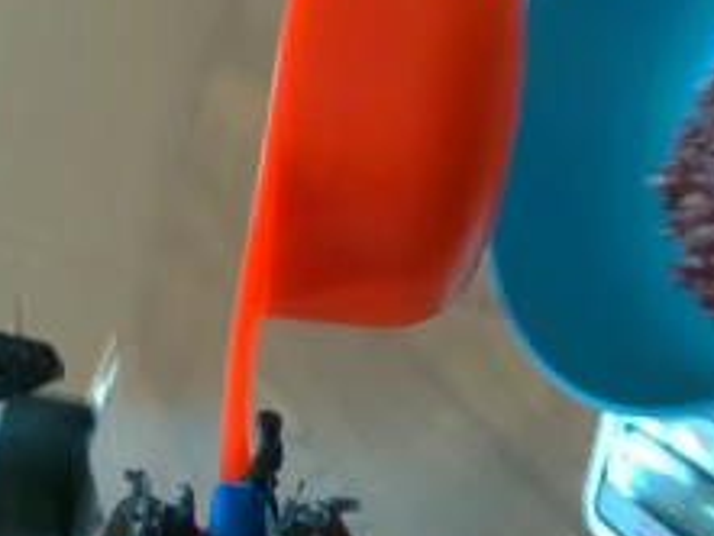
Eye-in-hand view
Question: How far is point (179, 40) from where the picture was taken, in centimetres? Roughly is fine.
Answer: 102 centimetres

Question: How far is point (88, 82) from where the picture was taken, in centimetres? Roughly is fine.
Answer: 100 centimetres

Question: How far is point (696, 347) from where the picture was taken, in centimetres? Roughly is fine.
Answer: 30 centimetres

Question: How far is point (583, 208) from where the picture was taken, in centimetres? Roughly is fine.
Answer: 33 centimetres

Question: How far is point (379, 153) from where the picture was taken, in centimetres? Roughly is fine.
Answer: 14 centimetres

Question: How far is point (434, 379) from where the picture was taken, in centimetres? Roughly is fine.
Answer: 52 centimetres

